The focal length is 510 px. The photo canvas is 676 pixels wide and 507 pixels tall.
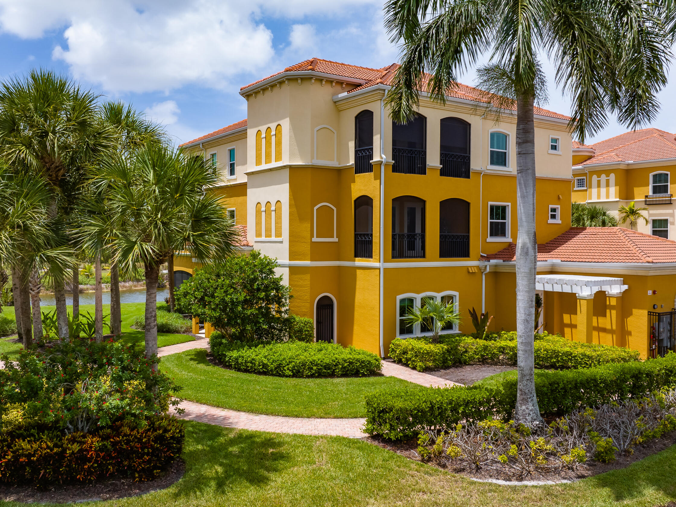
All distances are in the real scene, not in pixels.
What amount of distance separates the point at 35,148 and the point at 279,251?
10430mm

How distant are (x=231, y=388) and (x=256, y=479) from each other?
6.00m

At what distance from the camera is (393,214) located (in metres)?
20.0

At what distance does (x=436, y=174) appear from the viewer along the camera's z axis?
20662mm

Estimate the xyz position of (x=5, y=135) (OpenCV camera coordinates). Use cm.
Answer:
(-806, -287, 1200)

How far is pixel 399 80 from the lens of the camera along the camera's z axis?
11763 millimetres

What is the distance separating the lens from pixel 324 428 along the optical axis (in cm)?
1184

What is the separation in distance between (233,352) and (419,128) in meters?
11.2

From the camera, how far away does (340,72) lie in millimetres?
21376

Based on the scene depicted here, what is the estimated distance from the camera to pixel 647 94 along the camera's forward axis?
11.1m

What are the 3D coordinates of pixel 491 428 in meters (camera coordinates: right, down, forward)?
(3.10, 3.53, 10.37)

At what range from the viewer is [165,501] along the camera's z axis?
27.1ft

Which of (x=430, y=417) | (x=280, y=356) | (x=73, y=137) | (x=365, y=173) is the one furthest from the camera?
(x=365, y=173)

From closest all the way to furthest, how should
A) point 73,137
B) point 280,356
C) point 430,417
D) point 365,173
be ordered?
point 430,417 < point 73,137 < point 280,356 < point 365,173

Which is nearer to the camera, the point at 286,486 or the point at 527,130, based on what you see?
the point at 286,486

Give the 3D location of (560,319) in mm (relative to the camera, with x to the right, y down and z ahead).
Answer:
(8955, 2654, 20801)

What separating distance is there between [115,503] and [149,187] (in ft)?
22.1

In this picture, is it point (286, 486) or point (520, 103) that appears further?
point (520, 103)

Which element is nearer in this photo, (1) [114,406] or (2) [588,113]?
(1) [114,406]

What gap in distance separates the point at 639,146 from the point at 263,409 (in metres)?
37.9

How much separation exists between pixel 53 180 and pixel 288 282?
9.65 metres

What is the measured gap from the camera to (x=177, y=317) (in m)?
27.8

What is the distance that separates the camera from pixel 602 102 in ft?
37.6
